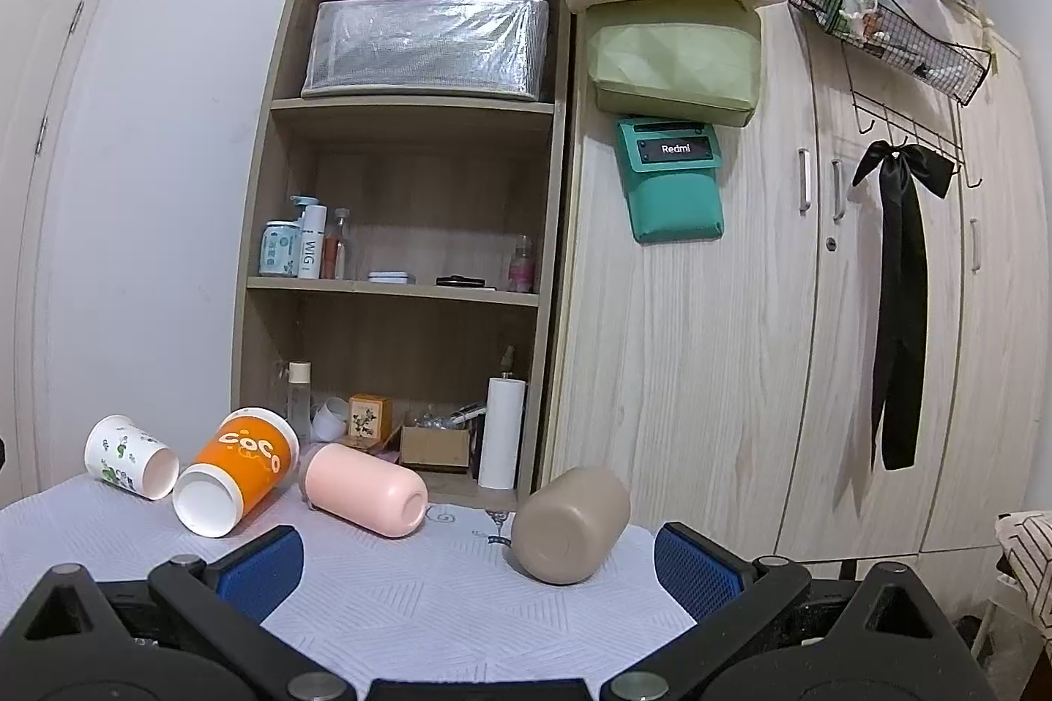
In a list sorted by decreasing x-coordinate, would an object exactly at the image centre come after or before the orange paper cup at (237,470)?
before
Which word wrongly describes where the beige cup at (570,525) is relative to the white floral paper cup at (131,458), right or left?
left
Where, left or right, would the white floral paper cup at (131,458) be in a top-bottom flipped copy of the picture?
left
